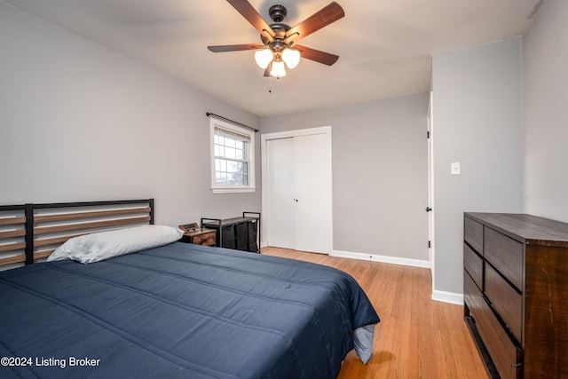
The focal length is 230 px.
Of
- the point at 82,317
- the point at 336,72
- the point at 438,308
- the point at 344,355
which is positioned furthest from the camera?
the point at 336,72

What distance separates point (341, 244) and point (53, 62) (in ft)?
13.3

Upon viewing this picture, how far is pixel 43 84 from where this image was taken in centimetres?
188

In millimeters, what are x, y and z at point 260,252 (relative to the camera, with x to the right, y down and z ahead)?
(-411, 1100, 4035)

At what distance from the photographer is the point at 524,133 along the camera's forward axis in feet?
6.81

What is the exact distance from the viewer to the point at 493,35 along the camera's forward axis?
208 centimetres

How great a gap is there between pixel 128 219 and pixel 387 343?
8.57 feet

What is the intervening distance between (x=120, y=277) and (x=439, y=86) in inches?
126

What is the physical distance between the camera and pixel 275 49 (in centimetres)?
178

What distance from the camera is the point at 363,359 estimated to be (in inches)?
60.1

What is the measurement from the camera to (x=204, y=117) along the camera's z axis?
10.9ft

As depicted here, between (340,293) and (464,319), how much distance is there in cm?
154

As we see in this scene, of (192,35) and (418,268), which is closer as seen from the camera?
(192,35)

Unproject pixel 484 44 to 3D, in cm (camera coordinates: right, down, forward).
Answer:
(191, -138, 221)

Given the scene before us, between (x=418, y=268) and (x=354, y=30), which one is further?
(x=418, y=268)

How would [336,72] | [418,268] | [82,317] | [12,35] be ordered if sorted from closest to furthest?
1. [82,317]
2. [12,35]
3. [336,72]
4. [418,268]

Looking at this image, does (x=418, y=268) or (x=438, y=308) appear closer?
(x=438, y=308)

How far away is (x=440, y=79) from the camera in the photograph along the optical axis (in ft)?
7.75

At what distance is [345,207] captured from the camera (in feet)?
12.8

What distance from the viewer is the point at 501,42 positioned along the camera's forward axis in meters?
2.15

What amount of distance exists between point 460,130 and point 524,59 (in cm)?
74

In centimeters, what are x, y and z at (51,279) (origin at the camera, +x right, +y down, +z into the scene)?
(-145, 56, 144)

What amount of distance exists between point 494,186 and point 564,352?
1.60 m
